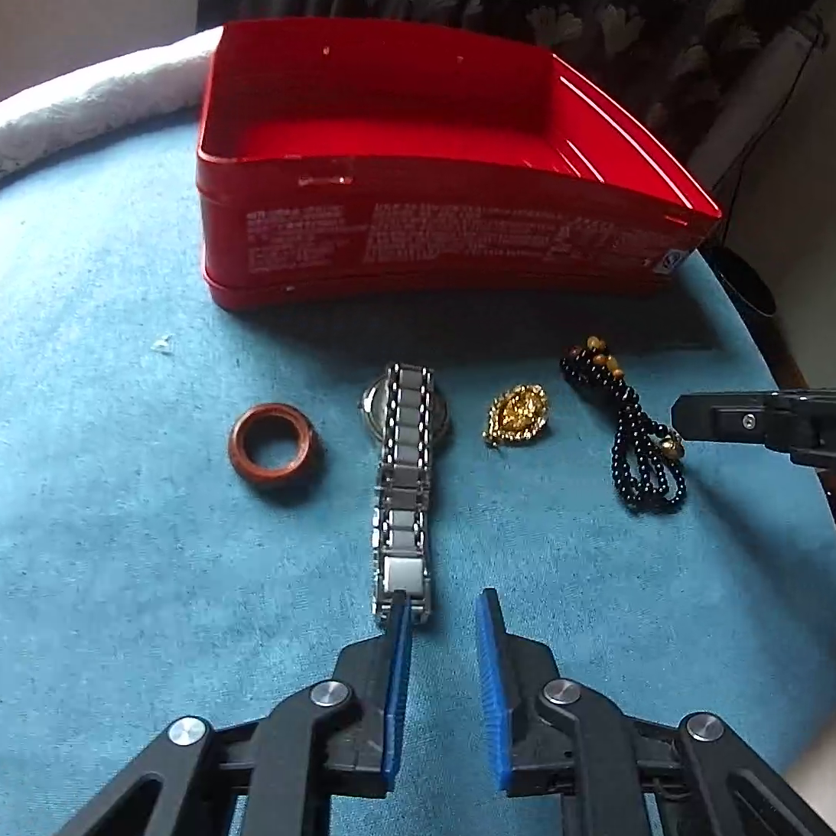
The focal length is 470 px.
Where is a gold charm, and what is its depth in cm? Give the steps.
Position in the image: (521, 412)
Edge pixels: (510, 389), (520, 442)
Apparent size = sqrt((520 - 510)**2 + (442 - 389)**2) = 54 px
Physical size ~ 2.1 cm
Depth = focal length * physical size / apparent size = 470 * 2.1 / 54 = 18.3 cm
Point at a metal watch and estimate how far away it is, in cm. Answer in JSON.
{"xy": [402, 405], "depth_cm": 15.6}
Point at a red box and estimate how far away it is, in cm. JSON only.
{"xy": [364, 157], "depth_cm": 11.9}
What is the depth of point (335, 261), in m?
0.158
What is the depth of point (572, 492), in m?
0.173
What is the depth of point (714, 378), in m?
0.229
